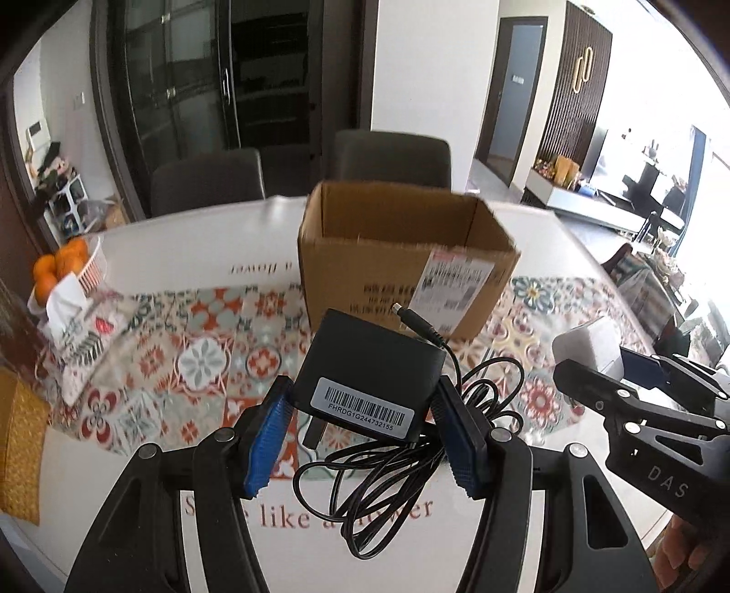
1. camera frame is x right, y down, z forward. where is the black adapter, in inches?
[0.1, 1.0, 4.0]
